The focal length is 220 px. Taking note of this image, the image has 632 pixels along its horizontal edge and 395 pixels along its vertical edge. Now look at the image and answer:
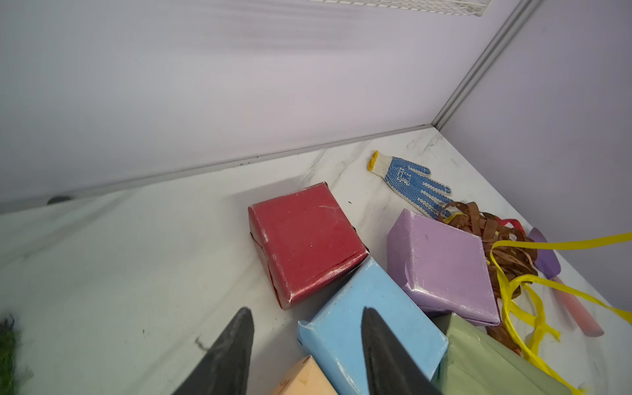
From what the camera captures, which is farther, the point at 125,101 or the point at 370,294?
the point at 125,101

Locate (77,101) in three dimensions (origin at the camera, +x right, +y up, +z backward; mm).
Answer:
(-302, 113, -286)

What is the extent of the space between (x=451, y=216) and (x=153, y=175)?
618mm

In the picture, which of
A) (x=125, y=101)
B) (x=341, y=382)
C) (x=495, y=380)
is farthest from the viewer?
(x=125, y=101)

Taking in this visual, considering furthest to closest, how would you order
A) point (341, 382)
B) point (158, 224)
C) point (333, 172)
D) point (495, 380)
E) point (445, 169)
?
point (445, 169) → point (333, 172) → point (158, 224) → point (495, 380) → point (341, 382)

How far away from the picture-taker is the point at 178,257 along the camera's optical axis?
0.332 metres

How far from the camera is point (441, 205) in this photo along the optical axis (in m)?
0.516

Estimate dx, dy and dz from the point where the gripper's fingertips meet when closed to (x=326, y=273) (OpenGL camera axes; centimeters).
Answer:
(2.0, -4.6, -19.5)

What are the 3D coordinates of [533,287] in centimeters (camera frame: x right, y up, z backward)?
(45.4, -17.7, -45.1)

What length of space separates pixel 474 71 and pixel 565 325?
597 millimetres

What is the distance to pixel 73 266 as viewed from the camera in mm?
298

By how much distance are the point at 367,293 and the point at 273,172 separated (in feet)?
0.931

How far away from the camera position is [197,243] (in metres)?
0.351

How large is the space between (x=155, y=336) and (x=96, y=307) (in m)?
0.083

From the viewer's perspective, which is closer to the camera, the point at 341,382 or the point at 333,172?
the point at 341,382

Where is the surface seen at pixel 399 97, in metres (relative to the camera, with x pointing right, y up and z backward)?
(0.231, 0.239, -0.581)

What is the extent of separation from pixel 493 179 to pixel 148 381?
871 millimetres

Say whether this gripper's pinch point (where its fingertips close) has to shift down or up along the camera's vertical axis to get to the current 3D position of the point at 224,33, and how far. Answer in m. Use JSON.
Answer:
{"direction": "up", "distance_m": 0.257}

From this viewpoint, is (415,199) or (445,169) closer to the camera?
(415,199)

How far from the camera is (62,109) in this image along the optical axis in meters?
0.284

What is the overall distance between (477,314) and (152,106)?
0.545 m

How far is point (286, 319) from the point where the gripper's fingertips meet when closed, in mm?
254

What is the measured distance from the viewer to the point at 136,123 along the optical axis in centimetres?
34.0

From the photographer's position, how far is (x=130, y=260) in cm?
31.6

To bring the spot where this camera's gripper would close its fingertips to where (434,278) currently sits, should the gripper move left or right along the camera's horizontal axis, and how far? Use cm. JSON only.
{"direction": "right", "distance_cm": 17.8}

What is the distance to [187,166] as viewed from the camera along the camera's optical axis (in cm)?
44.2

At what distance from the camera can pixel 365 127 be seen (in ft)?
2.012
